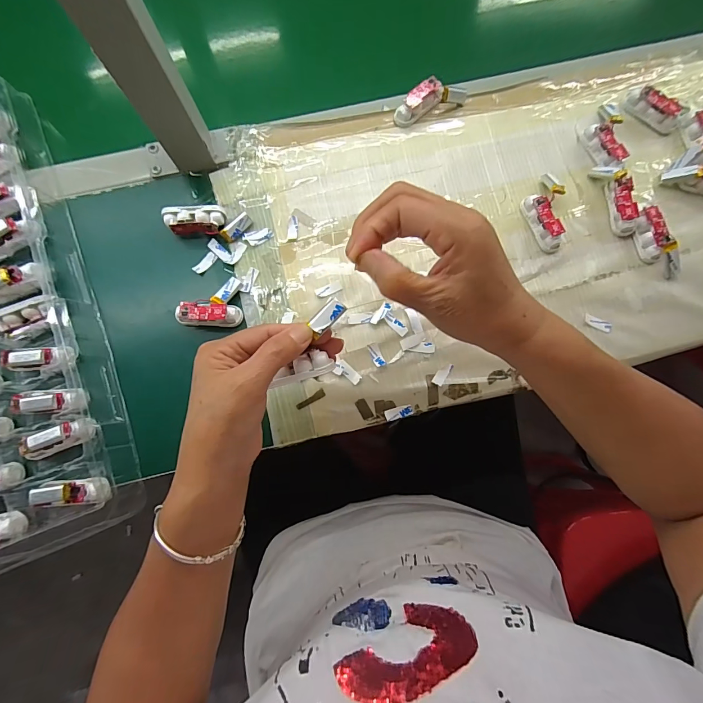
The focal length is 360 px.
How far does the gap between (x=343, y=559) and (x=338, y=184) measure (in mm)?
389

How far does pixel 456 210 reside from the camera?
0.210 m

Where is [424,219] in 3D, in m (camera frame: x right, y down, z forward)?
(0.042, -0.076, 0.207)

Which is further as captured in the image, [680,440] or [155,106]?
[155,106]

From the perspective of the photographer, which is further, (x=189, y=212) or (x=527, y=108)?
(x=527, y=108)

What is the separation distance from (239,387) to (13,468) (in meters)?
0.263

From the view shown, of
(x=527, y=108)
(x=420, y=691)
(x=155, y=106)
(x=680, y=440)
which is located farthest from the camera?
(x=527, y=108)

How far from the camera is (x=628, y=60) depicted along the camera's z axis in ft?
1.362

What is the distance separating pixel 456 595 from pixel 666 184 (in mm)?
465

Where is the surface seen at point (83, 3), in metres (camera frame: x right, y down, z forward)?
(-0.172, -0.223, 0.231)

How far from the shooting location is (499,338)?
9.10 inches

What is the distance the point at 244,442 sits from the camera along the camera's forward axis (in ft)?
0.785

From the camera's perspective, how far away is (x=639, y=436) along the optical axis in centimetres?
24.4

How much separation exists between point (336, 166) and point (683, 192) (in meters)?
0.375

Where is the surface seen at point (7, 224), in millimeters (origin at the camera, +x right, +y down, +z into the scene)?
(-329, -122, 345)

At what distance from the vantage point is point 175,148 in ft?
1.160

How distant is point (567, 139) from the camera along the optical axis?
39.7 cm

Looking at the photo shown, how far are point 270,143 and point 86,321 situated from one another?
260 millimetres

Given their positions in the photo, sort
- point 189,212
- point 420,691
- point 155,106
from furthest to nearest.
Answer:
point 189,212 > point 155,106 > point 420,691

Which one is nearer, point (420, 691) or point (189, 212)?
point (420, 691)

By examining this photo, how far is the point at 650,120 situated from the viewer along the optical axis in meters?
0.392

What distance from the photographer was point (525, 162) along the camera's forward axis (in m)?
0.391

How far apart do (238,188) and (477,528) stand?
17.58 inches
